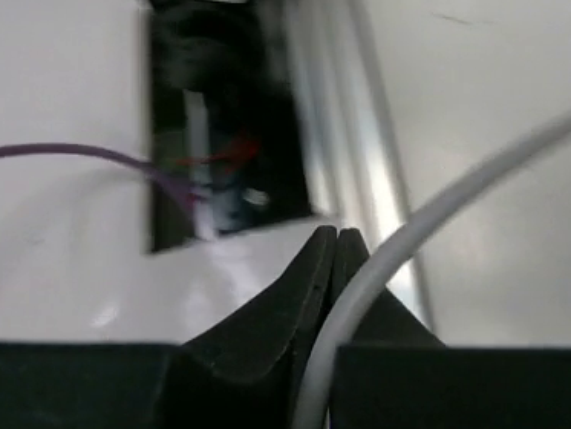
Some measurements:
**Which is further off, the rail located at (348, 108) or the spot at (363, 250)?
[A] the spot at (363, 250) [B] the rail located at (348, 108)**
[B] the rail located at (348, 108)

**Can you tell how far the spot at (326, 106) is from the camera?
[A] 11.2 in [B] 16.4 in**
[B] 16.4 in

**What's the depth to the spot at (562, 262)?
[A] 7.4 in [B] 13.6 in**
[B] 13.6 in

**7 in: is the spot at (377, 3) farther than that from the camera?
[A] No [B] Yes**
[B] Yes

**Does the camera see the spot at (83, 163) at a greater distance than the spot at (228, 11)?
[A] Yes [B] No**
[A] Yes

